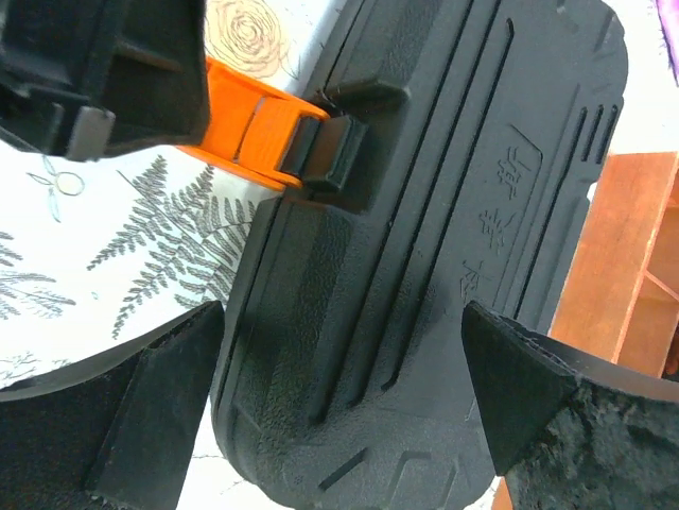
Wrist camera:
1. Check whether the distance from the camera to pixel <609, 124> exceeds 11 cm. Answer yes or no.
Yes.
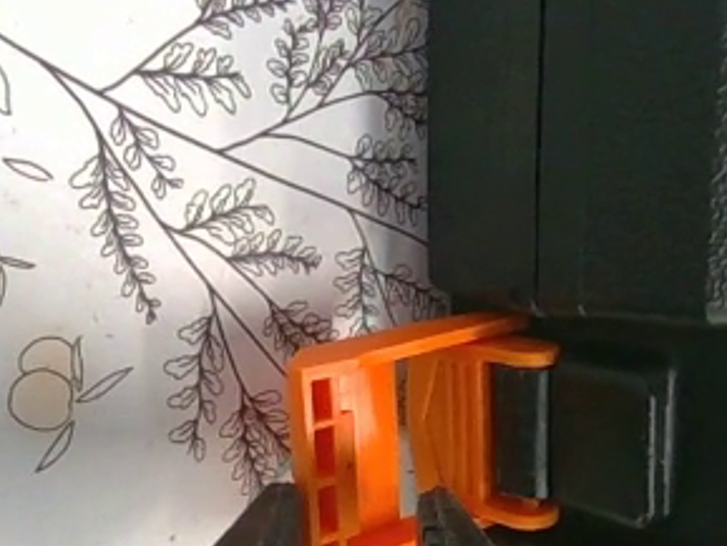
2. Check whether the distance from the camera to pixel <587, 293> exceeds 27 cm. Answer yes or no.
No.
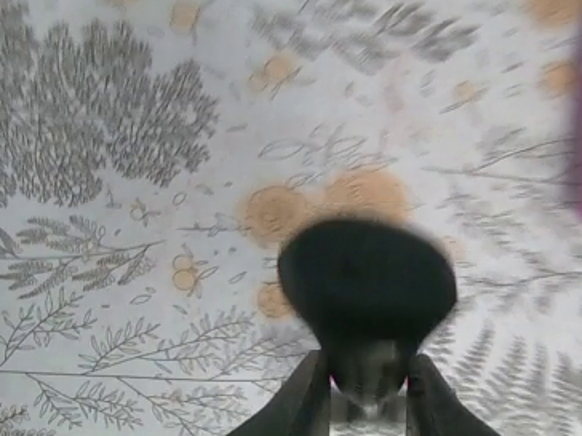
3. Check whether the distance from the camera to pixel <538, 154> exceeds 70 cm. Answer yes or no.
No.
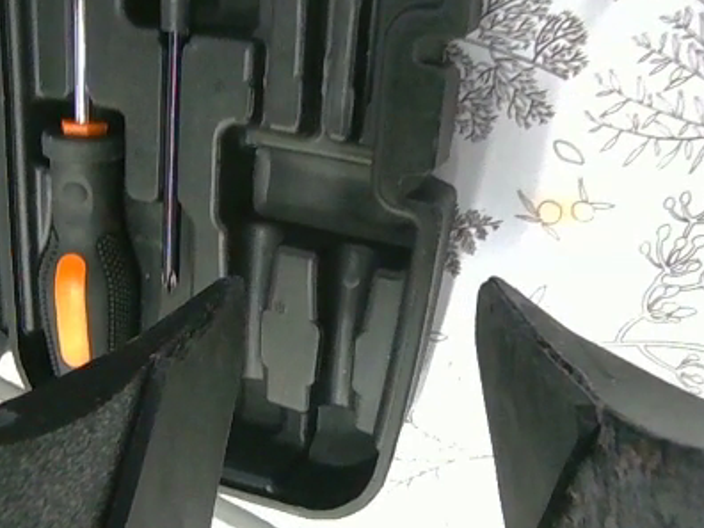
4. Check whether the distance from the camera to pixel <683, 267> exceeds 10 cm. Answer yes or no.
Yes.
